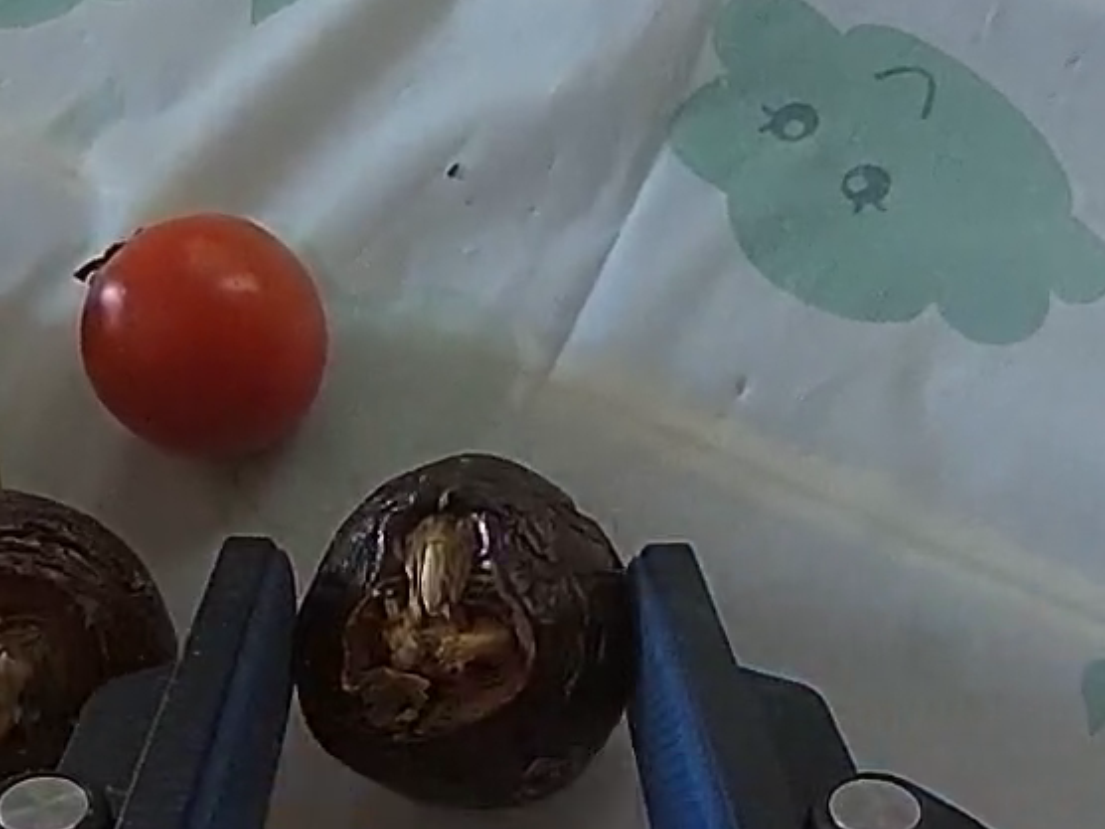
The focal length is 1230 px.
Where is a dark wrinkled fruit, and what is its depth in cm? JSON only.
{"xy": [462, 655], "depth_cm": 10.8}
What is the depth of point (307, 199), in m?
0.180
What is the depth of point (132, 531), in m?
0.157
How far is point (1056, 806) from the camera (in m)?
0.115
